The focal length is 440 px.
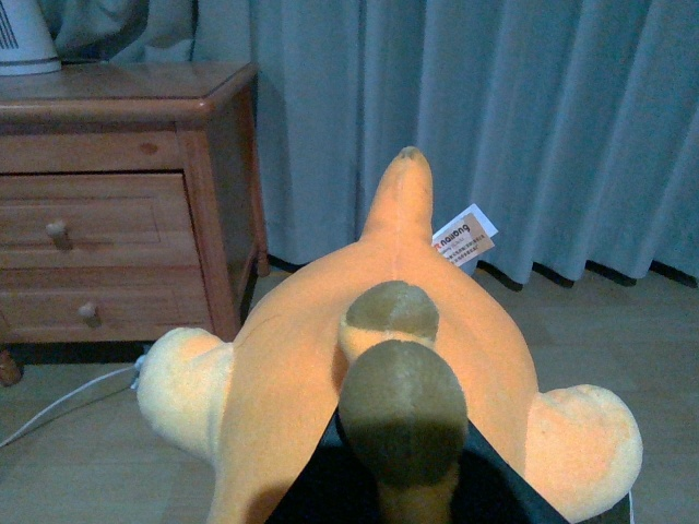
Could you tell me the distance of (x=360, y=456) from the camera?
0.218ft

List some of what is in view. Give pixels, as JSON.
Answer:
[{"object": "plush animal", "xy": [306, 360]}]

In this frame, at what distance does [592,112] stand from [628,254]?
36.3cm

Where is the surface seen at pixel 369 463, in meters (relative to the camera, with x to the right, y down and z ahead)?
(0.003, 0.030, 0.065)

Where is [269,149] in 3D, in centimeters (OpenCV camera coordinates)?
(-17.9, -26.0, 96.5)

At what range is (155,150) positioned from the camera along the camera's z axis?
58.5 centimetres

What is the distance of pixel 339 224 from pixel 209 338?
2.944ft

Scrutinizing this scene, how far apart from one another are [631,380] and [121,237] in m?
0.925

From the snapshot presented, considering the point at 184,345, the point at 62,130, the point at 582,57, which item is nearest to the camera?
the point at 184,345

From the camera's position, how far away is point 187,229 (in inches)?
25.49

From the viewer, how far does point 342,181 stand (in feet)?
3.315

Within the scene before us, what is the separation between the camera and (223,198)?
66.2 cm

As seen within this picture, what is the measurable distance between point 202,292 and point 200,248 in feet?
0.285

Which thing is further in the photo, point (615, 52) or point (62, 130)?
point (615, 52)

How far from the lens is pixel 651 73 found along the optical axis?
2.768 ft

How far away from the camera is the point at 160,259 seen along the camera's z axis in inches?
26.46

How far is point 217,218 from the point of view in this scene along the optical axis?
2.084 feet

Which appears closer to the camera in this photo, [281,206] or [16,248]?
[16,248]
